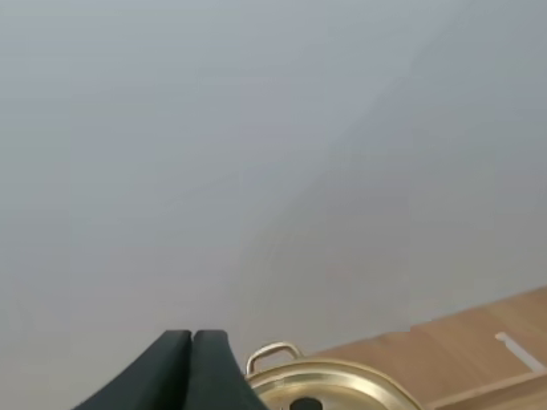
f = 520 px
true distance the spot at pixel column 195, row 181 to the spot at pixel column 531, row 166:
356 millimetres
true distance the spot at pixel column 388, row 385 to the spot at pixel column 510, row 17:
364 millimetres
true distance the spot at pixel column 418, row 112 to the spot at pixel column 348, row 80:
81 millimetres
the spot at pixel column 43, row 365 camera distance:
517 millimetres
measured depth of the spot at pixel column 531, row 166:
561 millimetres
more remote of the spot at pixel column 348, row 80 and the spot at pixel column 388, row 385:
the spot at pixel column 348, row 80
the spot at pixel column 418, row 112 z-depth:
517 millimetres
